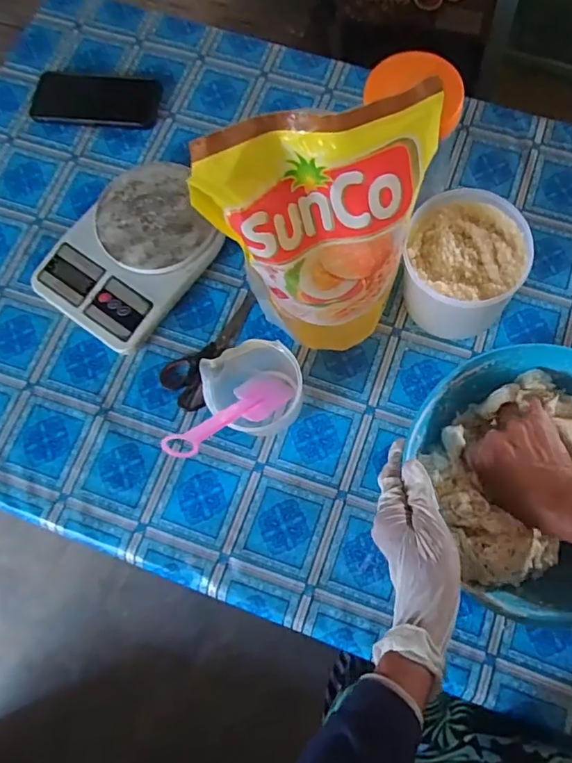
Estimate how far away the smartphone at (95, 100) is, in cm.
70.1
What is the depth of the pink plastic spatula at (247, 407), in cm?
51.0
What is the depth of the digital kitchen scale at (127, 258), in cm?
62.1
